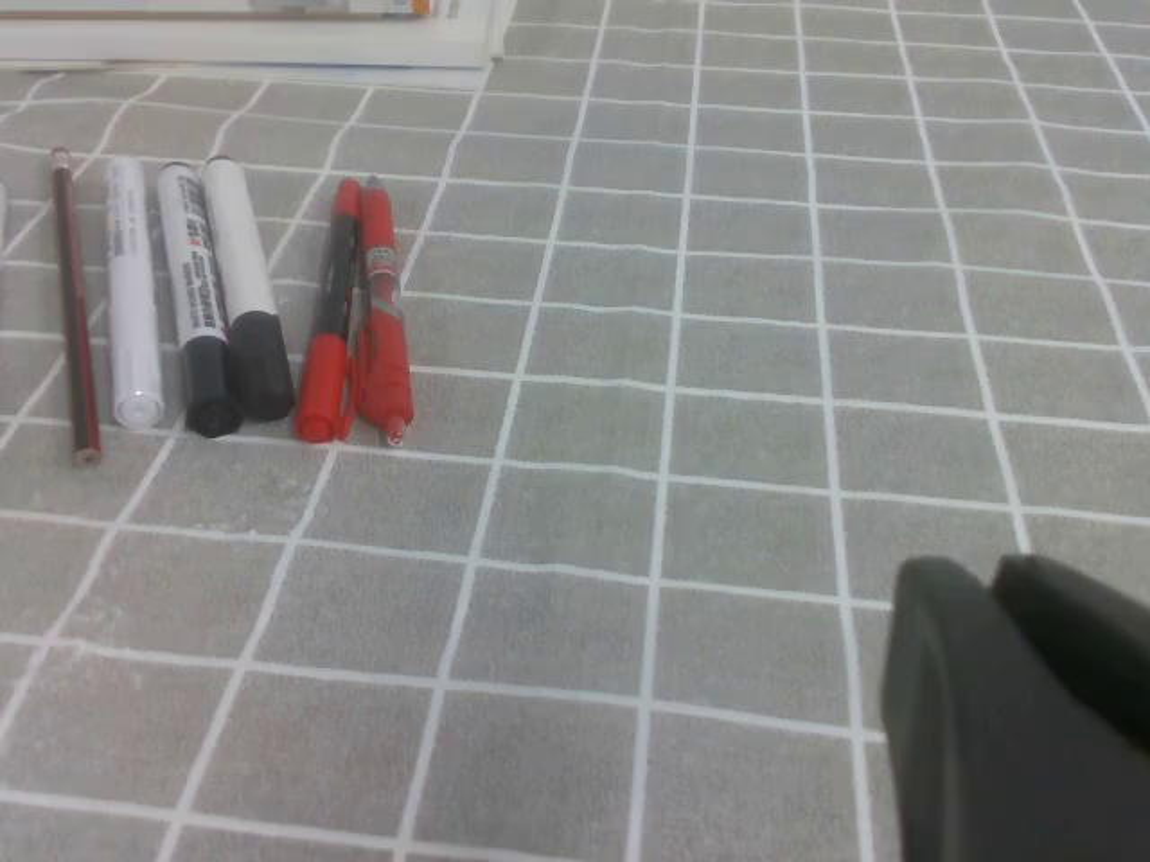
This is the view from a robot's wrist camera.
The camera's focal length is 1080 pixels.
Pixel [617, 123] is 0.0 inches above the table.
